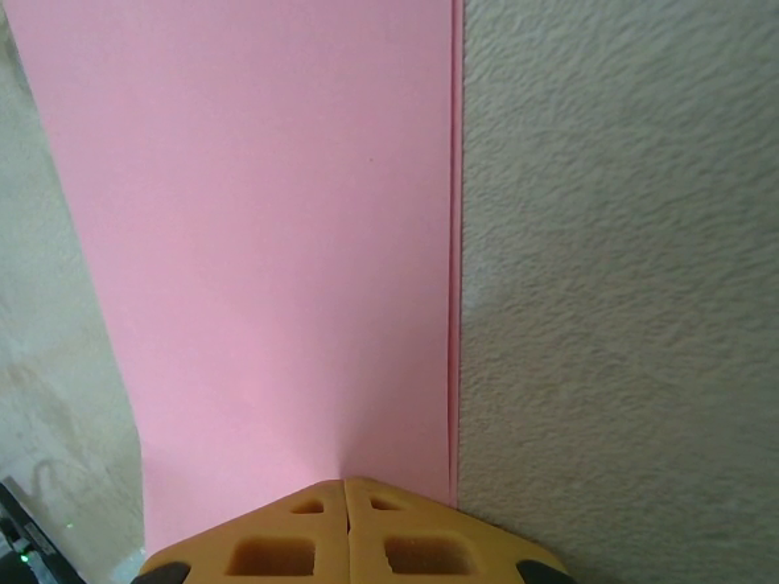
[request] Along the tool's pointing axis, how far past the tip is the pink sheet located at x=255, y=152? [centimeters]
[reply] 0.5 centimeters
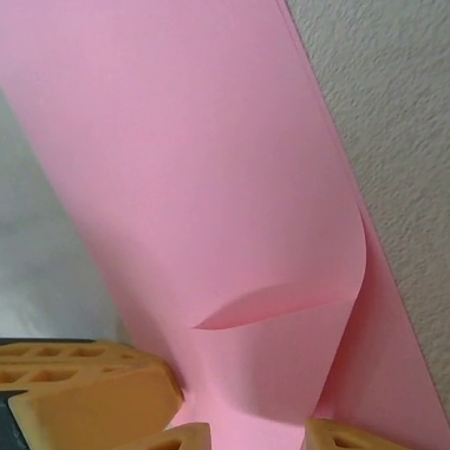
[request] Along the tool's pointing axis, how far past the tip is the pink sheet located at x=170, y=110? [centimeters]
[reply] 2.7 centimeters
